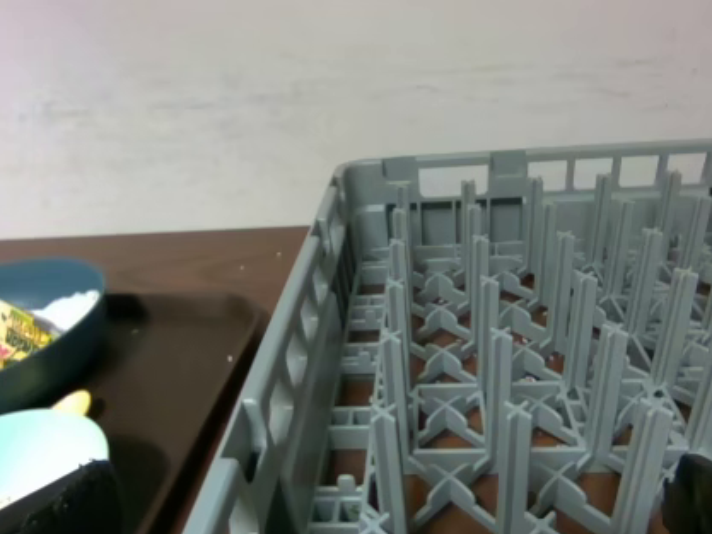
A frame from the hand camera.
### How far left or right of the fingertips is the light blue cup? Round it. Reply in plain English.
To be in line with the light blue cup, the fingertips should slide 21 centimeters to the left.

